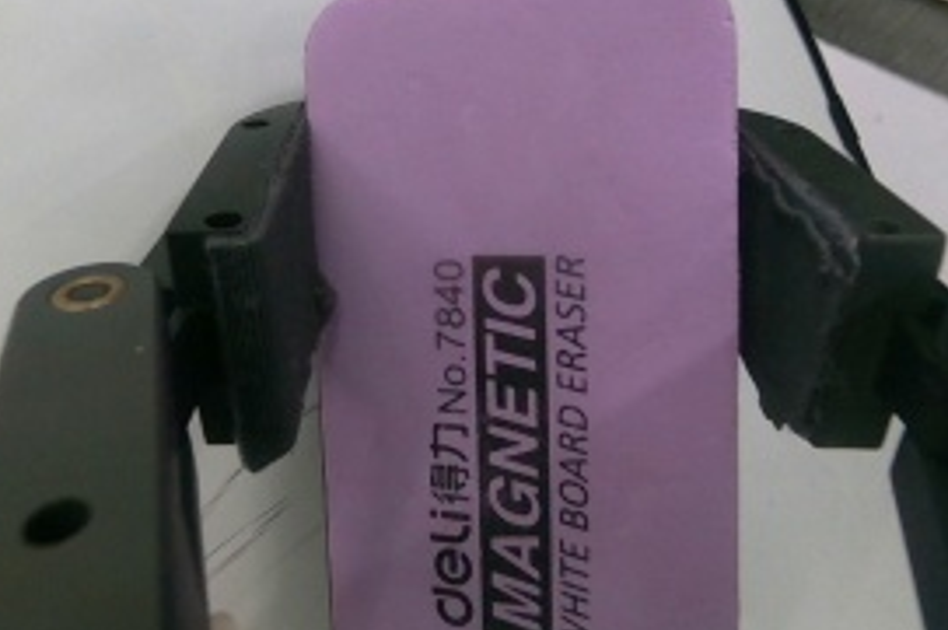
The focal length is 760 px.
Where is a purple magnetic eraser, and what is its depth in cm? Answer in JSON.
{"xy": [522, 92], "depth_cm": 8.9}
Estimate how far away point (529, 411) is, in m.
0.097
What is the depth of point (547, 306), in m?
0.094
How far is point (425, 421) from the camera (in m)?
0.101
